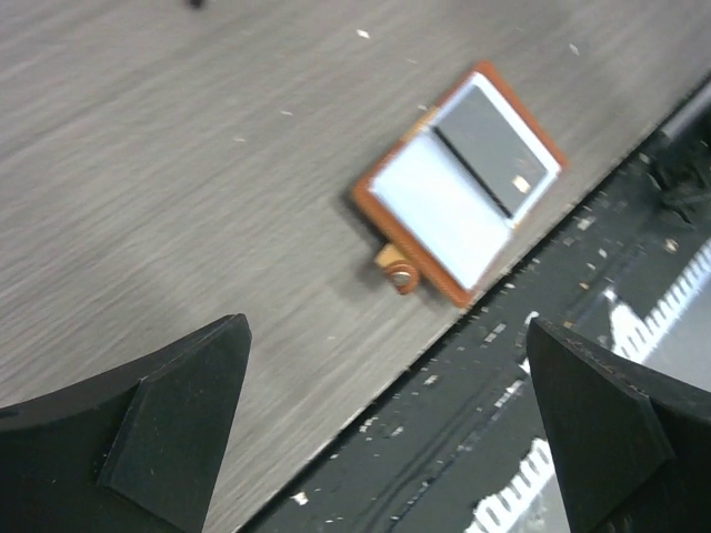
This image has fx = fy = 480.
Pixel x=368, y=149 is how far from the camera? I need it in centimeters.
about 31.4 cm

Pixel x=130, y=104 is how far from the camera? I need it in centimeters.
about 27.3 cm

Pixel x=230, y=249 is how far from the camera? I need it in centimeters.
about 28.1 cm

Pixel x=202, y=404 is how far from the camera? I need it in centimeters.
about 11.7 cm

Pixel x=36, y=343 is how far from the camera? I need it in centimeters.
about 24.9 cm

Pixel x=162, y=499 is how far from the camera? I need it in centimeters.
about 9.7 cm

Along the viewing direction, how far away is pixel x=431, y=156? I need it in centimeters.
about 31.3 cm

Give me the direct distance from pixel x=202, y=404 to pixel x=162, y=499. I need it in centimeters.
about 2.4 cm

